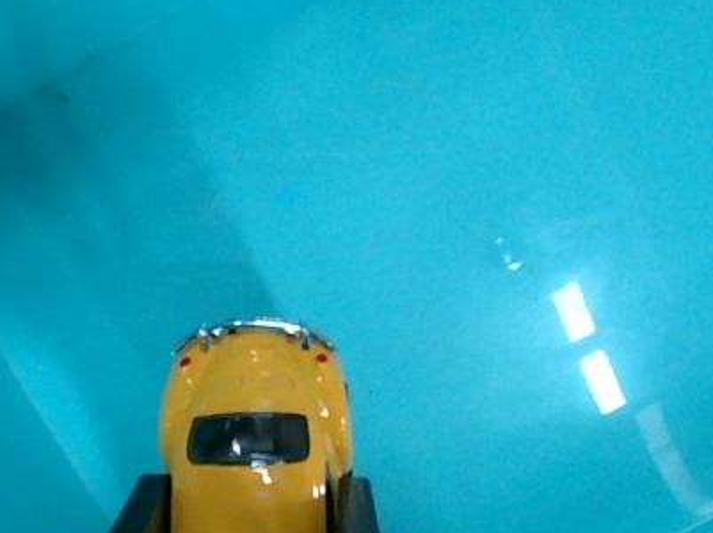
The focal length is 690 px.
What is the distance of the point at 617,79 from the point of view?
20.8cm

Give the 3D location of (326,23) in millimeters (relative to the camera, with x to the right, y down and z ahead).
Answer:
(-9, -70, 198)

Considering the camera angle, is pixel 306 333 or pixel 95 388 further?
pixel 95 388

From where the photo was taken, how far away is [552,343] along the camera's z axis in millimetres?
217

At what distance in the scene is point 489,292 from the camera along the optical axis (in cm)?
21.3

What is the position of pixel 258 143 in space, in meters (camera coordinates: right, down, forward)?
(-0.029, -0.036, 0.201)

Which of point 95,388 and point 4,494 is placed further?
point 95,388

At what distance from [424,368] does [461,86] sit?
85 millimetres

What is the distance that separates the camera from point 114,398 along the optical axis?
0.681ft

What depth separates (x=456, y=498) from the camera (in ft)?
0.725

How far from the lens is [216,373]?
0.160 m

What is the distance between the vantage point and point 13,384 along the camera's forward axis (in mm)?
202

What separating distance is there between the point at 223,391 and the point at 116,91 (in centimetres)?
9.8

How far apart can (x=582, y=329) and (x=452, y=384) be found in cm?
4.3

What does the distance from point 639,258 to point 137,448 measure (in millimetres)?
165

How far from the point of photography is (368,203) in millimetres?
206

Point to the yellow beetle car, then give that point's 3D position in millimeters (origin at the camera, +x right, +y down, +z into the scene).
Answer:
[251,505], at (-22, 51, 145)

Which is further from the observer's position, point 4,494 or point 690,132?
point 690,132
